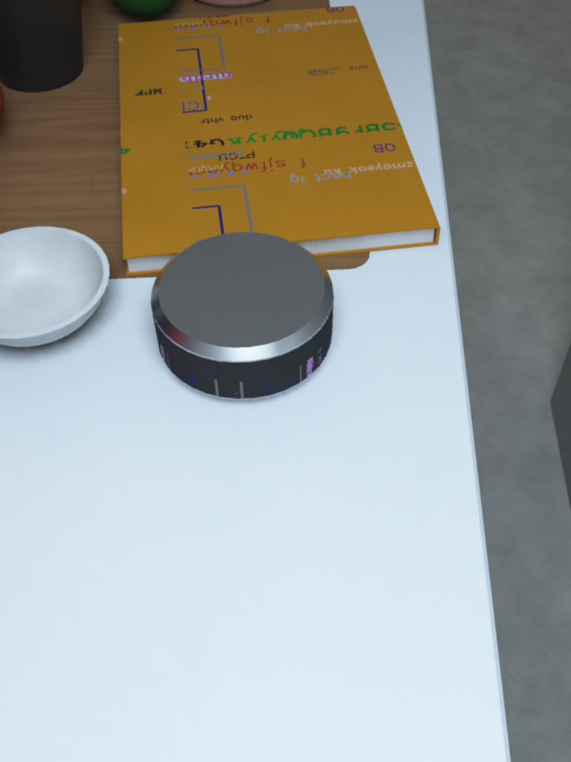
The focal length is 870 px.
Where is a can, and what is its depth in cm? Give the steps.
Pixel: (243, 315)
Edge pixels: (153, 316), (332, 316)
Span in the image = 332 - 153 = 179 px
Real span ≈ 8.1 cm
Depth = focal length * real span / span in the image = 870 * 8.1 / 179 = 39.4 cm
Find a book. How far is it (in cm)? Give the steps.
Pixel: (262, 138)
Edge pixels: (121, 150), (399, 122)
Span in the image = sqrt((399 - 121)^2 + (150 - 122)^2) = 279 px
Real span ≈ 16.7 cm
Depth = focal length * real span / span in the image = 870 * 16.7 / 279 = 52.1 cm
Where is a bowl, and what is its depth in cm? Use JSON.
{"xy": [47, 283], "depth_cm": 44.7}
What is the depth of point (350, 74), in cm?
55.7
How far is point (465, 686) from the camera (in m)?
0.314
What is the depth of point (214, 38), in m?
0.589
